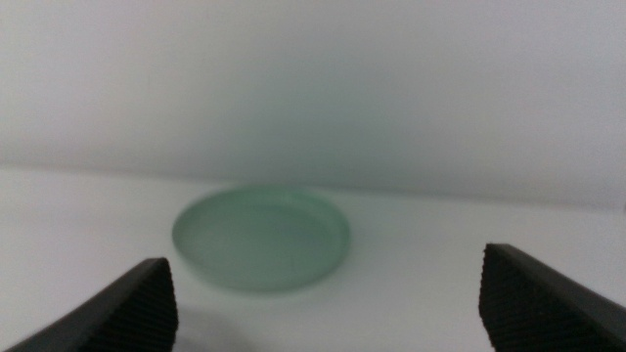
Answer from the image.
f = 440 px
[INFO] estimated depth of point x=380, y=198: 59.7cm.
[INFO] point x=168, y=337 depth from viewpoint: 11.5cm.
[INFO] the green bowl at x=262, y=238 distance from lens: 48.5cm.
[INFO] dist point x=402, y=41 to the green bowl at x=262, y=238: 30.3cm.
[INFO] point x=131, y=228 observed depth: 47.9cm.
